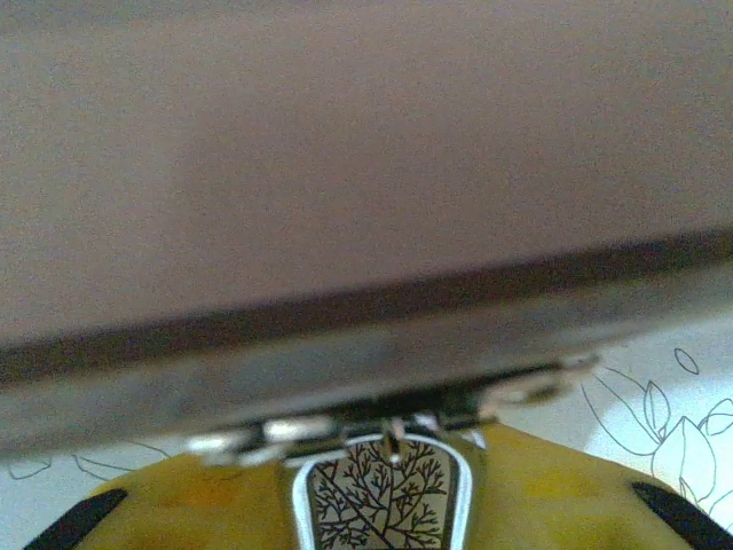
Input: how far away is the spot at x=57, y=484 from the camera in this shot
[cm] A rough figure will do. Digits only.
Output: 9
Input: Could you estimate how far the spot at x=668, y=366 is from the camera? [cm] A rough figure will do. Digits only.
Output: 10
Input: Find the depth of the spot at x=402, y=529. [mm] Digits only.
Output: 92
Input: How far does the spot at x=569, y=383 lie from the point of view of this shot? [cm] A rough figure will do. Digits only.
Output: 10
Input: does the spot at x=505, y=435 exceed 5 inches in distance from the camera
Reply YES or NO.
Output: NO
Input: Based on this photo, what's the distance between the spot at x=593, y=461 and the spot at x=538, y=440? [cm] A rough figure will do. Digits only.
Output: 1
